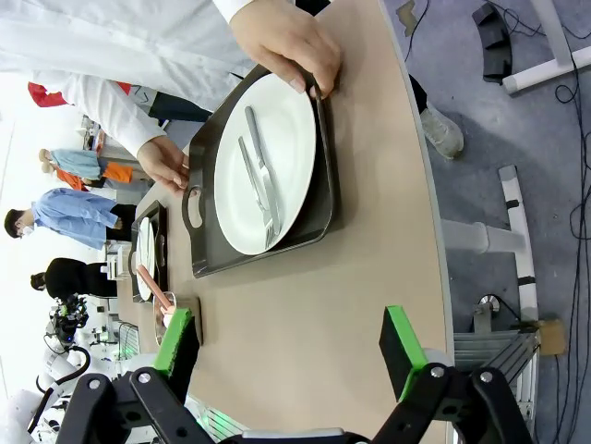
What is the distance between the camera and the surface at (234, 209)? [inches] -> About 20.9 in.
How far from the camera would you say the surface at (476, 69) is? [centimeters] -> I'd estimate 96.5 cm.
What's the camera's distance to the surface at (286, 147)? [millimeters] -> It's about 437 mm away.
